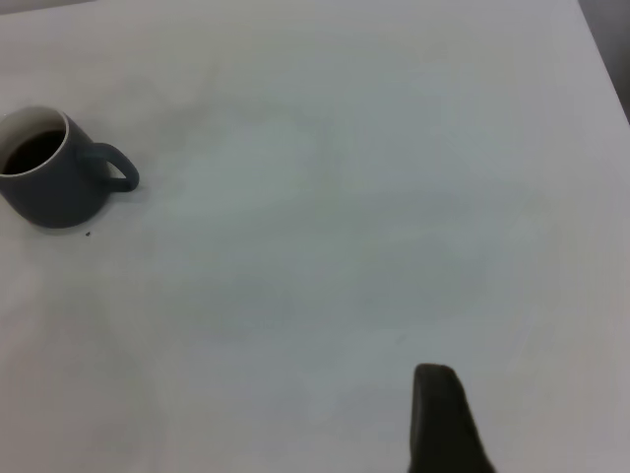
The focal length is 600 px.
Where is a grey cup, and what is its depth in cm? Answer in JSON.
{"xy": [55, 188], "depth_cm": 51.8}
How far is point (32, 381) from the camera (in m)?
0.50
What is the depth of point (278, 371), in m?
0.49
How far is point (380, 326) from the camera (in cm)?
49.7
